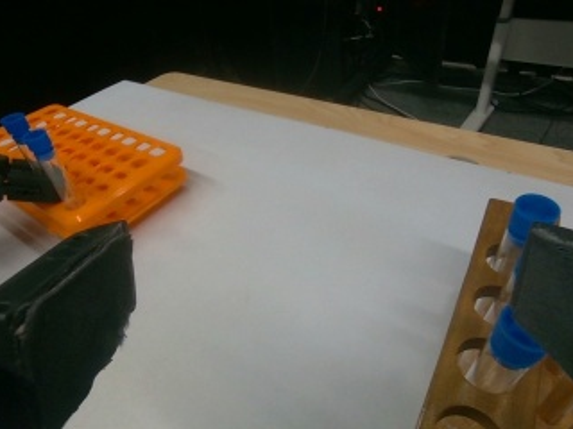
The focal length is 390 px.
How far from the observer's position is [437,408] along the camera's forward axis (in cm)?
13.8

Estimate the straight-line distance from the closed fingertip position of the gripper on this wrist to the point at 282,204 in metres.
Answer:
0.254

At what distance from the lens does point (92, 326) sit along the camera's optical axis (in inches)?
2.76

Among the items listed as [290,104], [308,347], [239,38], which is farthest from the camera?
[239,38]

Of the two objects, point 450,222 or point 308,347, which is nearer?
point 308,347

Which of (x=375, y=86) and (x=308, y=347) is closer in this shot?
(x=308, y=347)

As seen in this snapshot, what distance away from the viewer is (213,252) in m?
0.327

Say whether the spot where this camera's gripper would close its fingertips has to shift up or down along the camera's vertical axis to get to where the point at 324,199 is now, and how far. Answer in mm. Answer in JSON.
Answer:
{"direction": "up", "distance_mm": 23}

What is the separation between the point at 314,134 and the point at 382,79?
171.6 cm

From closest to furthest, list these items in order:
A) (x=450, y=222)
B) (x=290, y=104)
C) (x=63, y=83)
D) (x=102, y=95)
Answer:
(x=450, y=222)
(x=290, y=104)
(x=102, y=95)
(x=63, y=83)

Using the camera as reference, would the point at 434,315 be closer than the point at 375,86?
Yes

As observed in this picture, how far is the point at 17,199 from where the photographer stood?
11.74 inches

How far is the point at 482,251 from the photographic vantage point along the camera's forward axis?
7.50 inches

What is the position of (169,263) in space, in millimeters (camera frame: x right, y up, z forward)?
(-98, -41, 323)

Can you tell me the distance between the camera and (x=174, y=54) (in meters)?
1.517

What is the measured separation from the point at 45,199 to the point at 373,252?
26.7 centimetres

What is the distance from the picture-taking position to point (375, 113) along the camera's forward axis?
1.712 ft

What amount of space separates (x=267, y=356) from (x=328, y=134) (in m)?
0.279

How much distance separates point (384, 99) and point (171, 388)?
1.814 meters

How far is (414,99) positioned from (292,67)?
62.6 centimetres

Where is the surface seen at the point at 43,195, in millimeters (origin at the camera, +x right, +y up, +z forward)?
(-193, 15, 306)

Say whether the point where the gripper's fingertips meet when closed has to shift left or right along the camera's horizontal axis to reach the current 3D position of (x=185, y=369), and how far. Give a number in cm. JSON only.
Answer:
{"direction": "left", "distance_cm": 7.3}

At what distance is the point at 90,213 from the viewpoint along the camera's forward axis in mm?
310

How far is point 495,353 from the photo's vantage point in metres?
0.129

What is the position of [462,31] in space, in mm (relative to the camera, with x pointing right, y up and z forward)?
(834, 868, 1838)

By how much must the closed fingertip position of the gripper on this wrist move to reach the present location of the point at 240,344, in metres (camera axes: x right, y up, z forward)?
(-0.038, -0.079, 0.148)

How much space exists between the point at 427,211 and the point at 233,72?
1.482 meters
